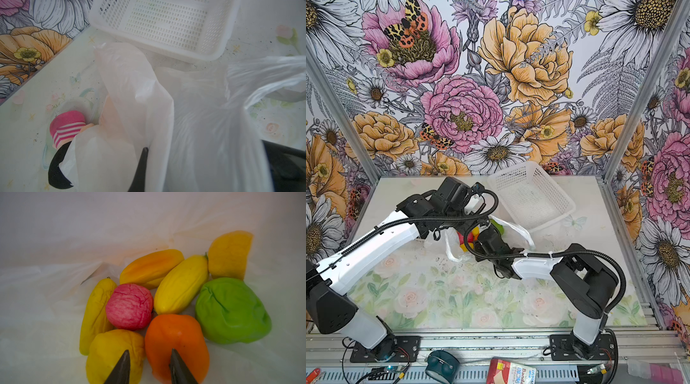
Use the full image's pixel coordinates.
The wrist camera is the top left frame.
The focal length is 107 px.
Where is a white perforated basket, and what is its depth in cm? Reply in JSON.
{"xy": [213, 55], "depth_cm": 22.6}
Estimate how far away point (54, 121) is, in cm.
30.0
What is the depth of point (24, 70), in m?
0.406
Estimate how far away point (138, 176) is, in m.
0.063
